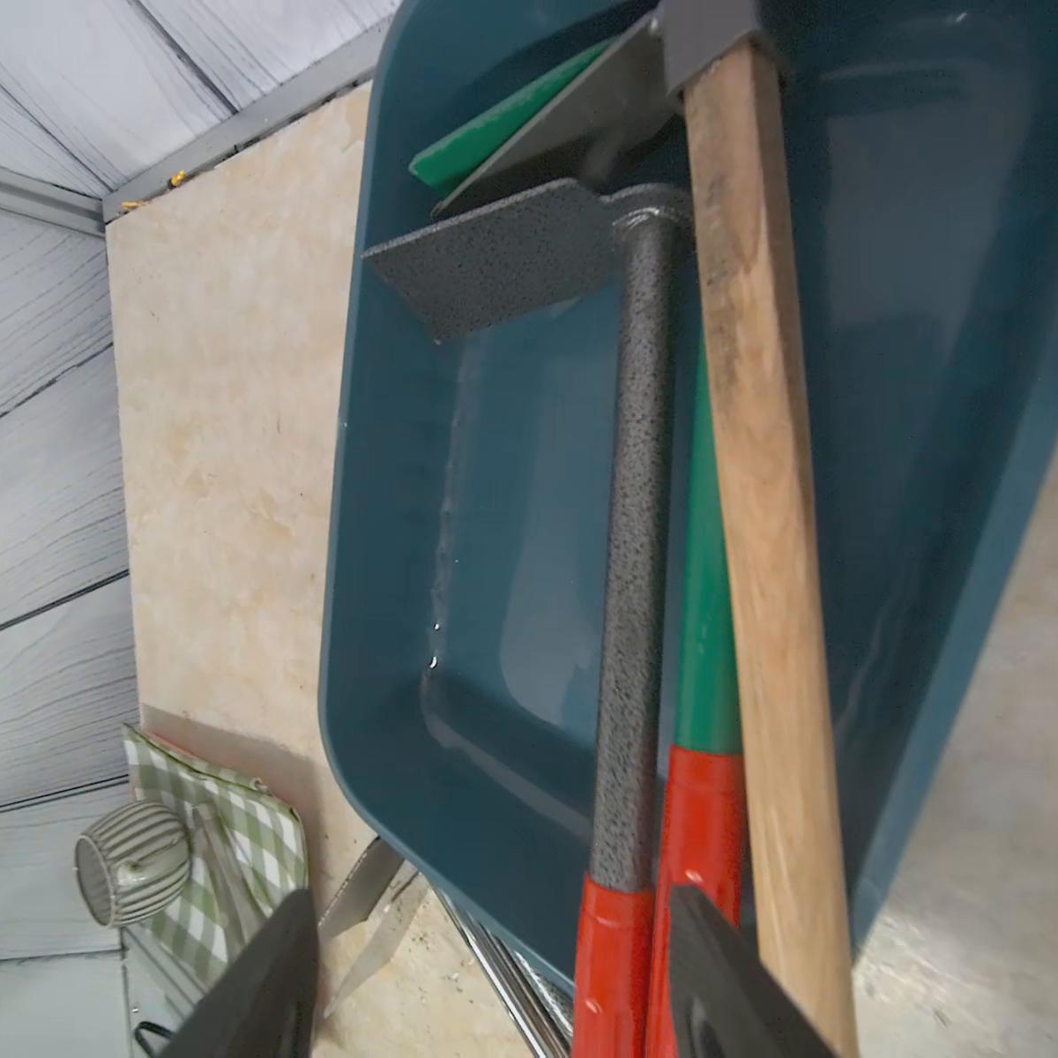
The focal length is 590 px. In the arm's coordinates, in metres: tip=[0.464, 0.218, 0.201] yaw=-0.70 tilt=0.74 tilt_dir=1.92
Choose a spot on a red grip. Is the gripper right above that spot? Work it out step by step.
Red grip: at (617, 962)
Where the gripper would land: (714, 716)
Offset right in the image: about -0.024 m
Offset up in the image: about -0.080 m
Image right, in the arm's axes = (cos(yaw), sin(yaw)) = (cos(-0.70), sin(-0.70)) = (0.765, -0.644)
Image up, in the arm's axes = (-sin(yaw), cos(yaw)) = (0.644, 0.765)
Move = offset right * image right + offset up * image up = -0.024 * (0.765, -0.644) + (-0.080) * (0.644, 0.765) = (-0.070, -0.046) m
Goal = tip + move = (0.464, 0.218) + (-0.070, -0.046) = (0.394, 0.172) m
Length of the move = sqrt((-0.070)^2 + (-0.046)^2) = 0.084 m
Lined up (within 0.02 m)? 0.084 >= 0.02, so no
